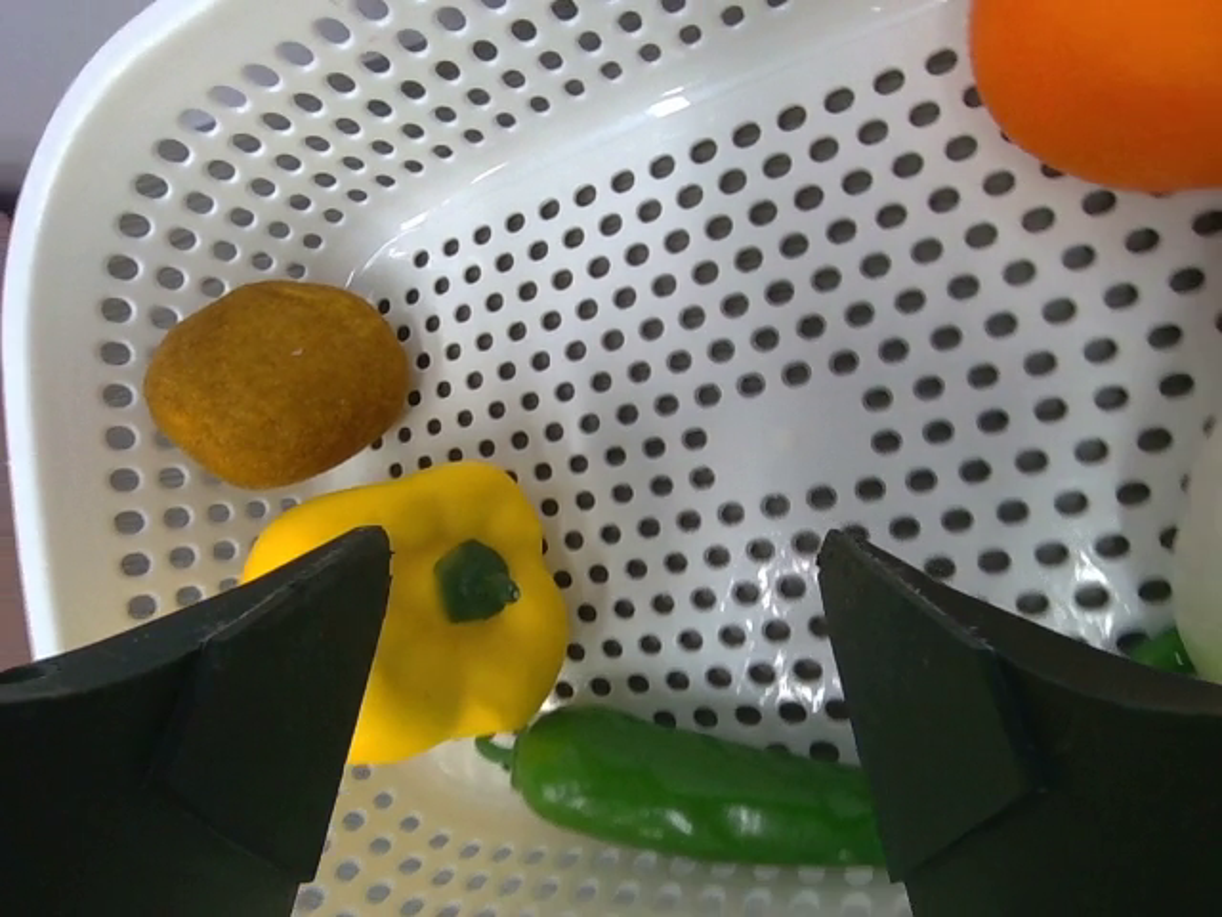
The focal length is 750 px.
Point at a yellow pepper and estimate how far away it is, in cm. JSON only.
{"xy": [472, 640], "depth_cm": 17.9}
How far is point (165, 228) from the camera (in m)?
0.204
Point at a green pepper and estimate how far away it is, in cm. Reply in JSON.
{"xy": [617, 778], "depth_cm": 18.0}
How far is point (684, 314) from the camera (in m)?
0.204
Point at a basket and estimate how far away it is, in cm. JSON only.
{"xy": [718, 266], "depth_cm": 19.8}
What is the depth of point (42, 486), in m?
0.188
